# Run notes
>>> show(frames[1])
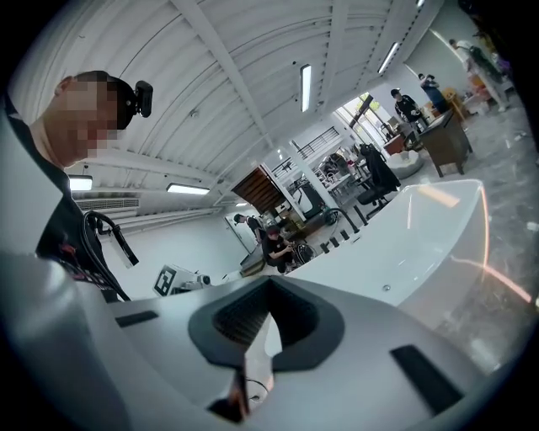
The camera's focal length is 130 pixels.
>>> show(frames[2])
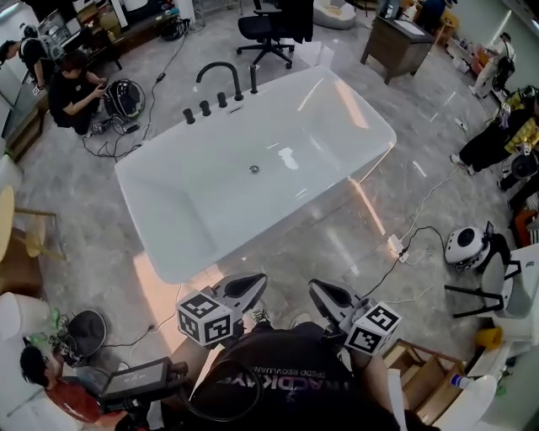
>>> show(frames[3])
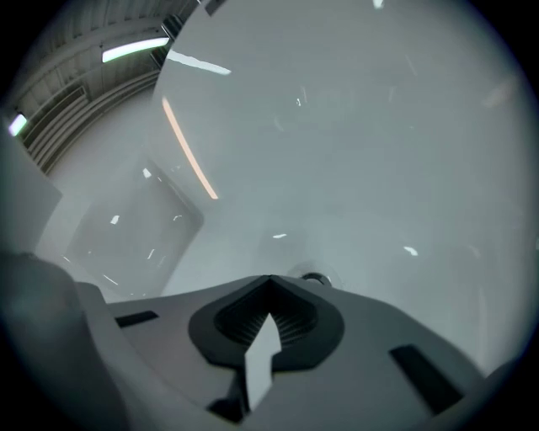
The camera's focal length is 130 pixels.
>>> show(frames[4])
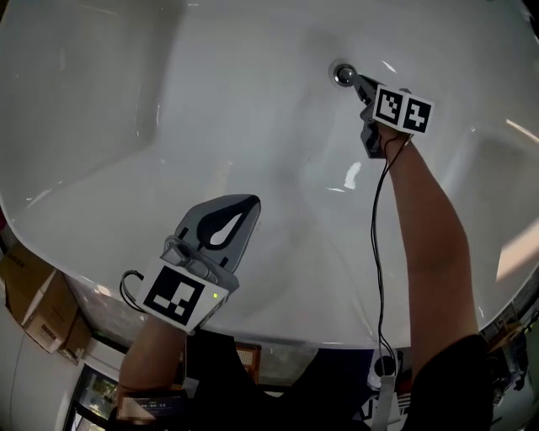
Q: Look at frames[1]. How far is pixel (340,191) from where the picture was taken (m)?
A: The camera is 3.36 m from pixel (340,191).
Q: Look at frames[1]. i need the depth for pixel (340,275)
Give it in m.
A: The depth is 0.65 m.
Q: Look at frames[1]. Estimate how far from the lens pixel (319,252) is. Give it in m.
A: The depth is 2.18 m.
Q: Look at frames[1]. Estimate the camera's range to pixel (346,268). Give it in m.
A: About 0.67 m.
